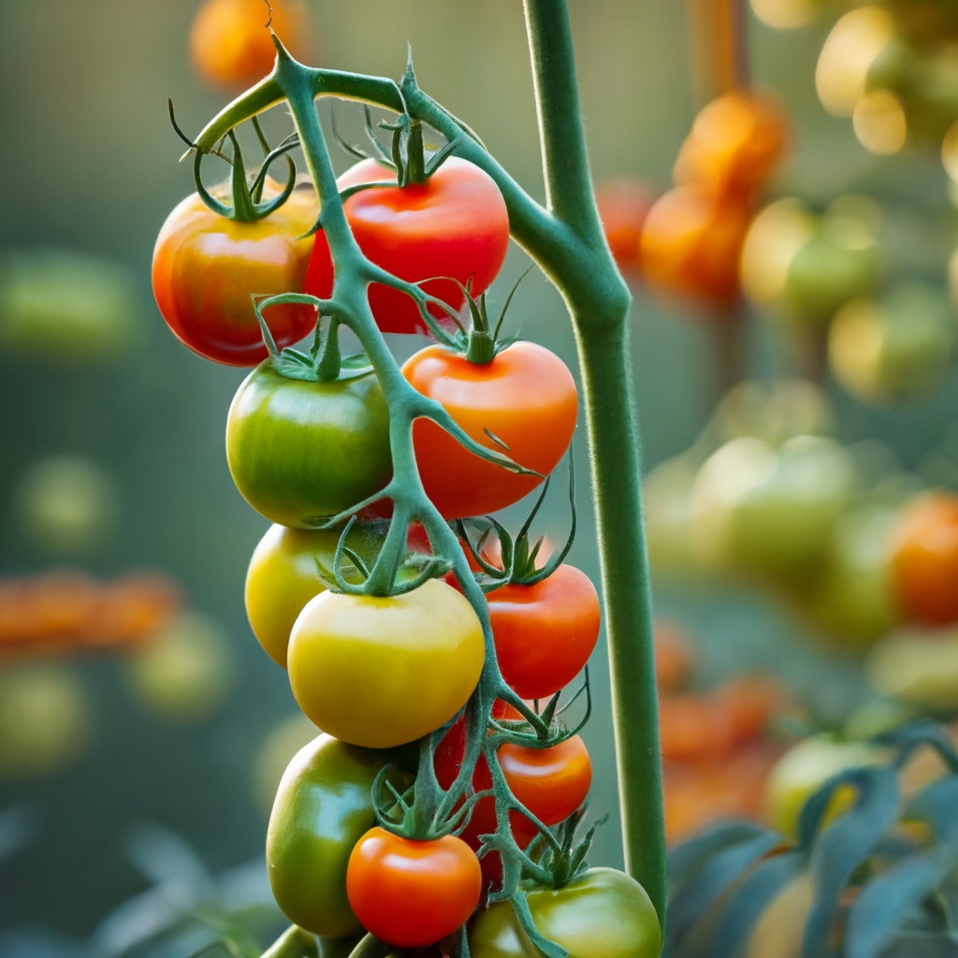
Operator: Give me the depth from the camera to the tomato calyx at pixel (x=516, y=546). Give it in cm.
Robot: ~50 cm
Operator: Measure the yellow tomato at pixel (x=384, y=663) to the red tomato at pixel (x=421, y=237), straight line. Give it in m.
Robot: ~0.13 m
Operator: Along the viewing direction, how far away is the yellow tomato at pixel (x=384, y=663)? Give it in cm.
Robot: ~42 cm
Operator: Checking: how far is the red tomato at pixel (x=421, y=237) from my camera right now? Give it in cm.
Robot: ~47 cm
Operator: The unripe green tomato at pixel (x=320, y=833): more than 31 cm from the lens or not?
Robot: yes
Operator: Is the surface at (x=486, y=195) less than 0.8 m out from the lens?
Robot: yes
